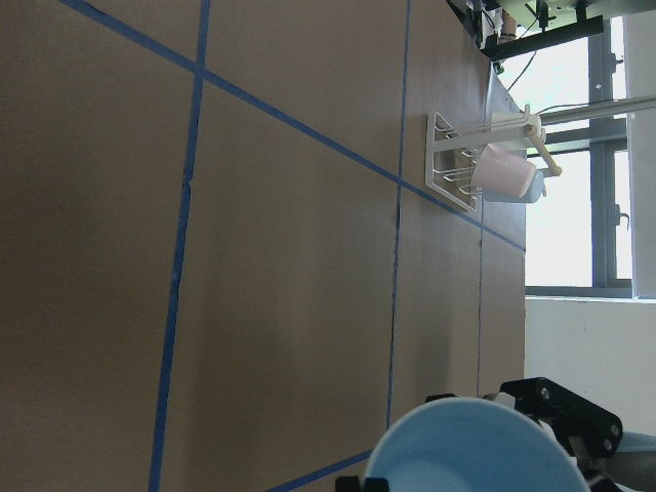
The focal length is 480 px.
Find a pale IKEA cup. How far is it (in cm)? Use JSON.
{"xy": [502, 171], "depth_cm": 76.3}
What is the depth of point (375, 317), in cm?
67.4
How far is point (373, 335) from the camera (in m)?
0.671
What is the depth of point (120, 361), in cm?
36.1
